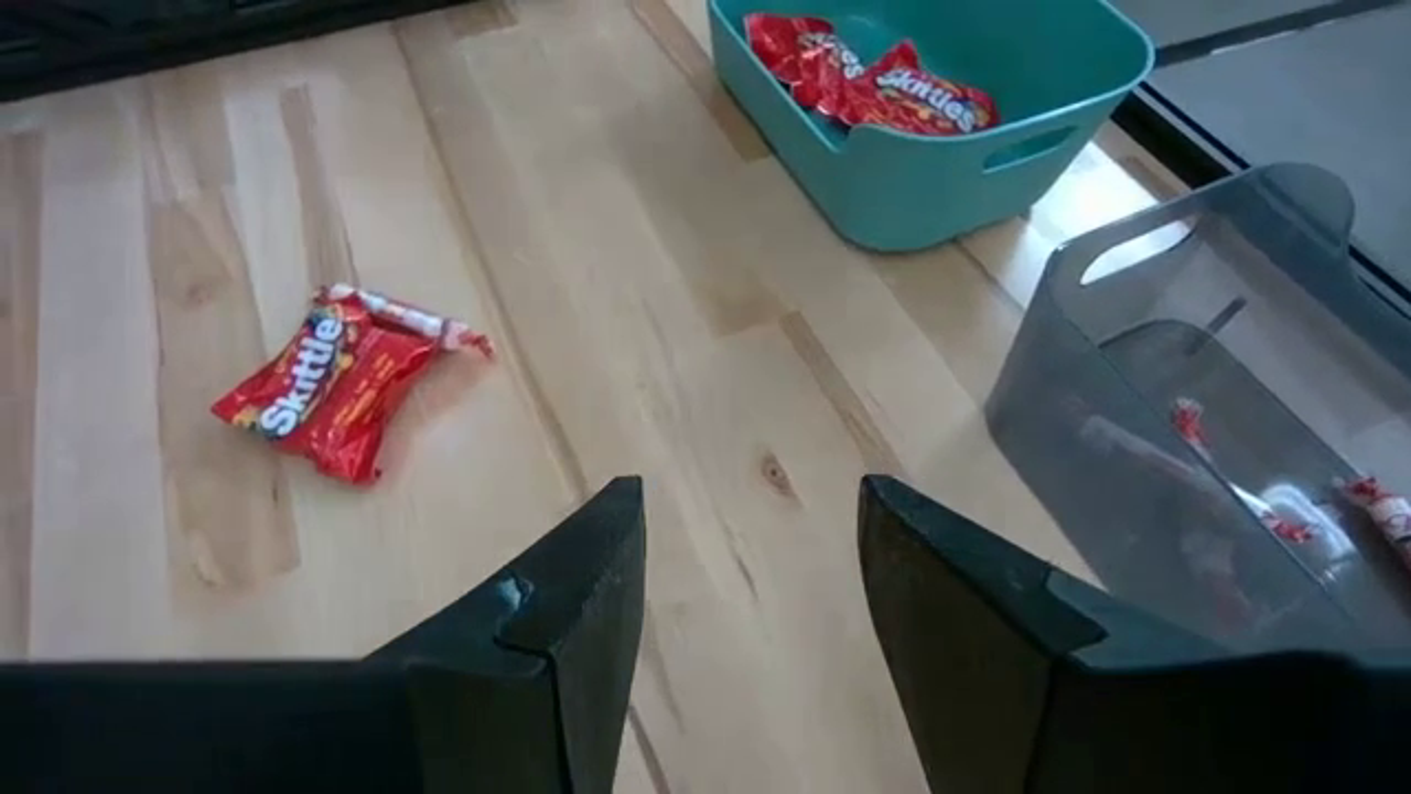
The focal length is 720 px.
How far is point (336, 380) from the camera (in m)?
0.276
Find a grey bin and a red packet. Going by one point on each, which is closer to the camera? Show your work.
Grey bin: pixel (1207, 305), depth ≈ 31.1 cm
Red packet: pixel (320, 398), depth ≈ 27.3 cm
Comparison: 27.3 < 31.1
Closer to the camera: red packet
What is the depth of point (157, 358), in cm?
30.0
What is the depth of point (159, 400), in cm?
28.9
